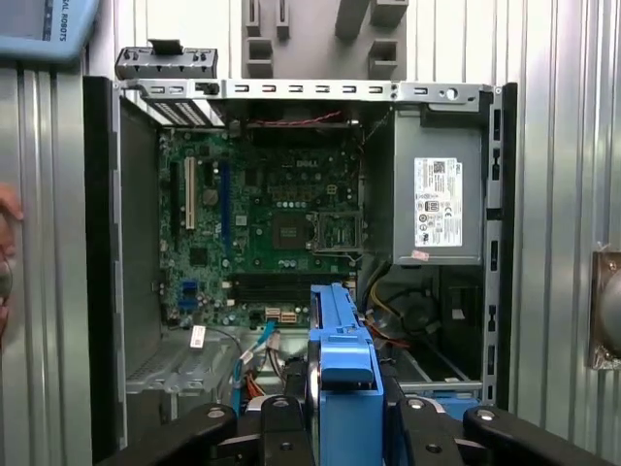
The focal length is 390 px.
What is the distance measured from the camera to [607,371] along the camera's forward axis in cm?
51.0

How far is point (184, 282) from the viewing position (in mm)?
466

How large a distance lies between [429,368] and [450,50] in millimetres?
389

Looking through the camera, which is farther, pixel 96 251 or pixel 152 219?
pixel 152 219

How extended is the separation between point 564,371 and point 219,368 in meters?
0.45

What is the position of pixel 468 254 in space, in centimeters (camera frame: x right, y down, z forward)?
(14.0, 1.5, 33.8)

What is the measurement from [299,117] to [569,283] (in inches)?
16.78

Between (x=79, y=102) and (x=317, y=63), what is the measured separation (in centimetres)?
30.2

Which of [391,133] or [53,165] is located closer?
[391,133]

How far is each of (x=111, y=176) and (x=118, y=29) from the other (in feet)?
0.89

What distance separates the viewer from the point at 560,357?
20.00 inches

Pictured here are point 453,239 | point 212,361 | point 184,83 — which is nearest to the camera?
point 184,83

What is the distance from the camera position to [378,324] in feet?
1.60

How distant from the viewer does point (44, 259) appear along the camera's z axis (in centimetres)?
48.3

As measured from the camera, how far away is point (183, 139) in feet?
1.52

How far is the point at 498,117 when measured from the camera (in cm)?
32.5

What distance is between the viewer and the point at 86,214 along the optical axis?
31.2 cm

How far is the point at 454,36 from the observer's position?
0.49 meters

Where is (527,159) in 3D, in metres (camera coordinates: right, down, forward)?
(0.283, -0.102, 0.495)

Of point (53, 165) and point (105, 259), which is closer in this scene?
point (105, 259)

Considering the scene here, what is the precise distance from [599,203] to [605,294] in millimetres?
119

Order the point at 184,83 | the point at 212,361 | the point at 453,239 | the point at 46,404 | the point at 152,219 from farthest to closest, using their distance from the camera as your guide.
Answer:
the point at 46,404 → the point at 152,219 → the point at 212,361 → the point at 453,239 → the point at 184,83

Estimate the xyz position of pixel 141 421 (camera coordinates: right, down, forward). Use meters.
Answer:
(-0.152, 0.165, 0.341)
